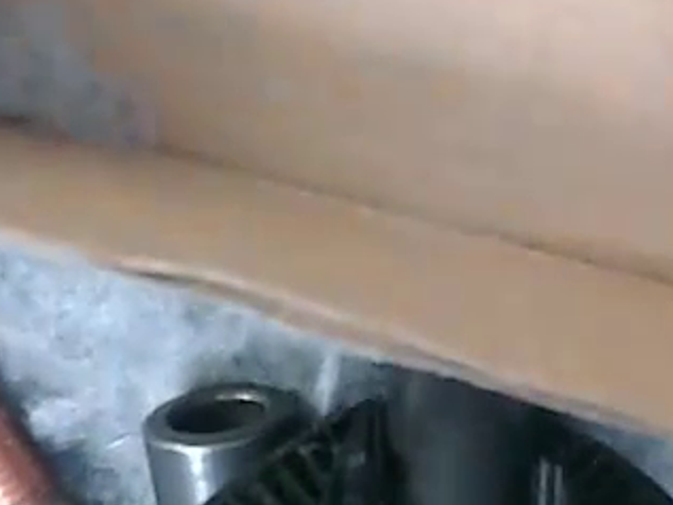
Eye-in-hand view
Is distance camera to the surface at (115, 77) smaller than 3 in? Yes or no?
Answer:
No
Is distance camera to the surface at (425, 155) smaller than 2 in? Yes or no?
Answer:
No
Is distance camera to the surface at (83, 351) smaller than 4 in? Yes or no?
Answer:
No
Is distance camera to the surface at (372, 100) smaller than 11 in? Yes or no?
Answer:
Yes
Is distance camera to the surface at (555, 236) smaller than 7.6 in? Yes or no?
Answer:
Yes
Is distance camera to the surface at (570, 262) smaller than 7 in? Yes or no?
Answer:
Yes
